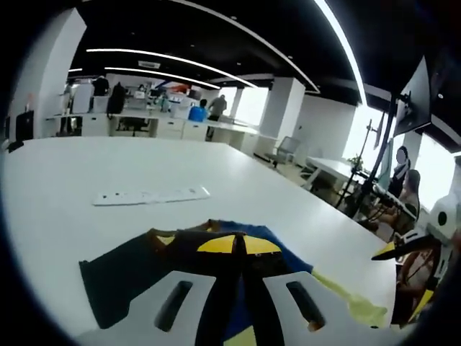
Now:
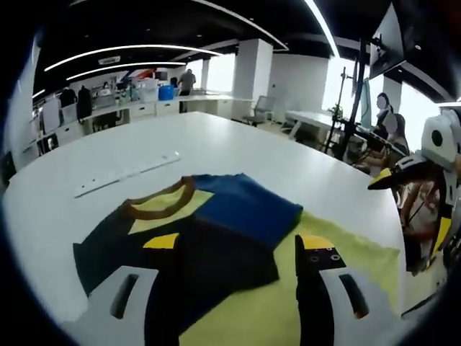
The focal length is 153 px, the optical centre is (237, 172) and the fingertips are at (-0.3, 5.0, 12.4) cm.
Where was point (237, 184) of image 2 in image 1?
[258, 236]
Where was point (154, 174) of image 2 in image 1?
[180, 207]
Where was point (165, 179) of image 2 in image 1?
[191, 216]
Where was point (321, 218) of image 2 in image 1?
[327, 279]
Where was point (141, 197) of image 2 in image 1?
[168, 230]
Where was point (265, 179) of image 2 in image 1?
[283, 235]
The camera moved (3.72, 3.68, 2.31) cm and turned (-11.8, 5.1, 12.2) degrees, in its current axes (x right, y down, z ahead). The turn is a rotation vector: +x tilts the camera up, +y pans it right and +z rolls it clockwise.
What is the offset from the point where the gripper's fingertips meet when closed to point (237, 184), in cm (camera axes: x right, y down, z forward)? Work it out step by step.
Match in image 1: (258, 236)
Lens distortion: too large to triangulate
Depth by eye: about 28.9 cm
Right of the camera = (x - centre x) * depth / focal length = (237 - 237) * 28.9 / 153 = 0.0 cm
Down from the camera = (y - centre y) * depth / focal length = (184 - 172) * 28.9 / 153 = 2.3 cm
From the fingertips = (right, down, depth) - fingertips = (0.0, 2.3, 28.9) - (-0.3, 5.0, 12.4) = (0.3, -2.7, 16.5) cm
Between the fingers? no
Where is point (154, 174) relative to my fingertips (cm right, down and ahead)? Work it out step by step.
Match in image 1: (180, 207)
Lens distortion: too large to triangulate
Depth by eye: about 29.8 cm
Right of the camera: about -18.0 cm
Down from the camera: about 0.4 cm
From the fingertips = (right, down, depth) - fingertips = (-18.0, 0.4, 29.8) - (-0.3, 5.0, 12.4) = (-17.7, -4.6, 17.4) cm
Between the fingers? no
